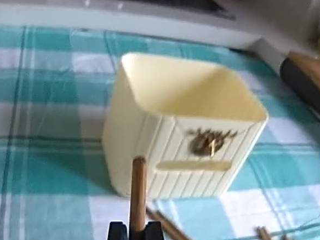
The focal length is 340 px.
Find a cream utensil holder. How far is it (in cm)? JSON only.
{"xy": [183, 125], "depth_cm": 33.0}
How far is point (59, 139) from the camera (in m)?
0.447
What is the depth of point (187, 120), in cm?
32.7
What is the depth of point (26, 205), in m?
0.356
